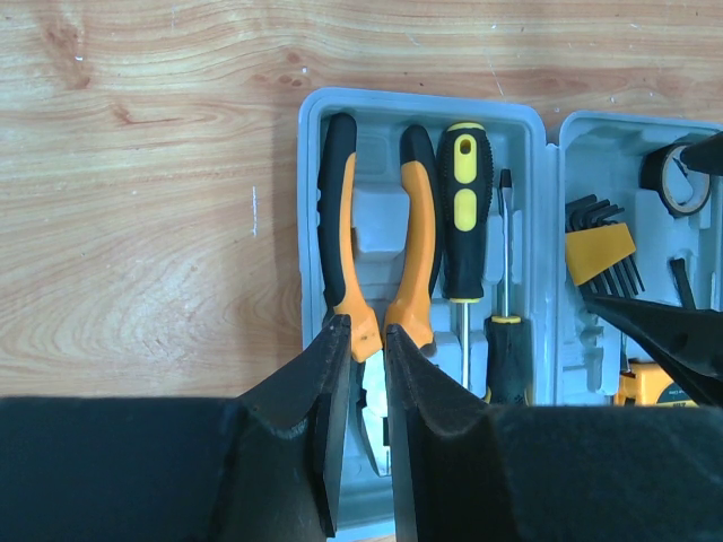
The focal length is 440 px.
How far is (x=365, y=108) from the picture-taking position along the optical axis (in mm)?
193

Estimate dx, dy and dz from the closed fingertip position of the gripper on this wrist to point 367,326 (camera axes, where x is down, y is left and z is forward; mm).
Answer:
(4, 0, 42)

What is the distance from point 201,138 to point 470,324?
0.501 ft

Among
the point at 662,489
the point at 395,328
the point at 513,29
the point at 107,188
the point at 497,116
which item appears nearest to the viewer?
the point at 662,489

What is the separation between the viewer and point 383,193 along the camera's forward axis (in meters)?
0.198

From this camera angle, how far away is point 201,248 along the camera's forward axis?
195 mm

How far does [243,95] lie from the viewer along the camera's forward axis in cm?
19.6

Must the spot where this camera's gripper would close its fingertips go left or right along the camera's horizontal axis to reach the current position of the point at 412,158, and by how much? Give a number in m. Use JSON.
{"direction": "right", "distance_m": 0.021}

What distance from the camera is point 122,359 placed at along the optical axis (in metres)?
0.189

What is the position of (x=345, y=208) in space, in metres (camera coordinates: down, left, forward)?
(-0.028, 0.010, 0.189)

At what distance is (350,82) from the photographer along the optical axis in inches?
8.24

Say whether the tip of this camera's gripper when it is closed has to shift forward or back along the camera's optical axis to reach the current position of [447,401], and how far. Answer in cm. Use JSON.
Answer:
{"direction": "back", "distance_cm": 6.9}

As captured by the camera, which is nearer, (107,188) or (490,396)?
(107,188)

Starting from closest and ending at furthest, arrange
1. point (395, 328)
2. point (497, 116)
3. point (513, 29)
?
point (395, 328)
point (497, 116)
point (513, 29)

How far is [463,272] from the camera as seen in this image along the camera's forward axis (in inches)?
8.13

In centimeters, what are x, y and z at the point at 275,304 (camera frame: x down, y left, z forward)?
(1.4, 4.3, 20.5)

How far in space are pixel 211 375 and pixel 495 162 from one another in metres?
0.173

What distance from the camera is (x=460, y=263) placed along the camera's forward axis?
20.6 cm

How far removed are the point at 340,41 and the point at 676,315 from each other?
0.182 metres

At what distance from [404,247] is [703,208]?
0.189 metres

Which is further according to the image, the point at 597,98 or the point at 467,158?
the point at 597,98

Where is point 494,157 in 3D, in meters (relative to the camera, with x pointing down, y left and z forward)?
(-0.060, -0.064, 0.225)

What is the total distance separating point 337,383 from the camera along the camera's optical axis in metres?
0.106

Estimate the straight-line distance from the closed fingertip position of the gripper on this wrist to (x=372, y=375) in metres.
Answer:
0.056

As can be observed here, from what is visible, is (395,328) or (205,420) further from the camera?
(395,328)

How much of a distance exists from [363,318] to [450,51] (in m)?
0.144

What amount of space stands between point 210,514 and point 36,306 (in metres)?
0.190
